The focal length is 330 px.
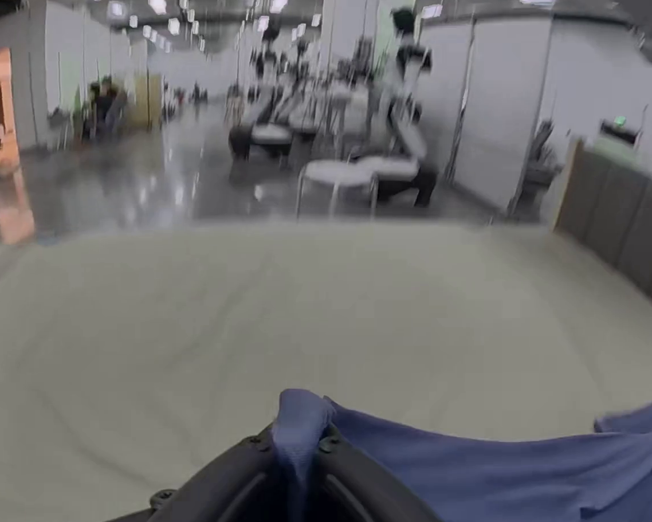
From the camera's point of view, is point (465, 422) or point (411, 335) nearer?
point (465, 422)

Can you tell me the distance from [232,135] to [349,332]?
3461 millimetres

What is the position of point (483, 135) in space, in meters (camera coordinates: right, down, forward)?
(1.531, -1.225, 2.803)

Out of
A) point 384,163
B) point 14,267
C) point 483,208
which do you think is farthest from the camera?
point 483,208

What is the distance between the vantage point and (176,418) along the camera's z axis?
315 millimetres

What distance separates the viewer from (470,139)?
9.844 ft

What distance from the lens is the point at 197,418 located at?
32.1cm

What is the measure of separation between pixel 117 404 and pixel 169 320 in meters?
0.171

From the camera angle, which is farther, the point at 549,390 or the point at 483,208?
the point at 483,208

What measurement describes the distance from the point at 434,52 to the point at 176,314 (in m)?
4.098

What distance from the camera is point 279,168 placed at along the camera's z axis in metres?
3.483

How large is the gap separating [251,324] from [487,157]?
306.4 cm

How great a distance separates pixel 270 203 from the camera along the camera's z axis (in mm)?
2435

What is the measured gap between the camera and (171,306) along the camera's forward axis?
490 mm

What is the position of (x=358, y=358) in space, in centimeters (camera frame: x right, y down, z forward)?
(4.7, 13.6, 44.0)

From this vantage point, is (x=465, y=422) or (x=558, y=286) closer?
(x=465, y=422)

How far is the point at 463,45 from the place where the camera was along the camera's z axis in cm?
279.5

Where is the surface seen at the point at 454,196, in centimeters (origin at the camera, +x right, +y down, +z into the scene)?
(130.8, -66.6, 312.6)

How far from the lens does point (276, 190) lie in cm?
274.2

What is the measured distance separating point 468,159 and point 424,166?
94.8 cm

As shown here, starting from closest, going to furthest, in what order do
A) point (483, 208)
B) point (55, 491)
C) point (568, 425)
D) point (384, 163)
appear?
1. point (55, 491)
2. point (568, 425)
3. point (384, 163)
4. point (483, 208)

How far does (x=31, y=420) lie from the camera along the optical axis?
0.827 ft

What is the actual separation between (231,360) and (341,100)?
3.632m
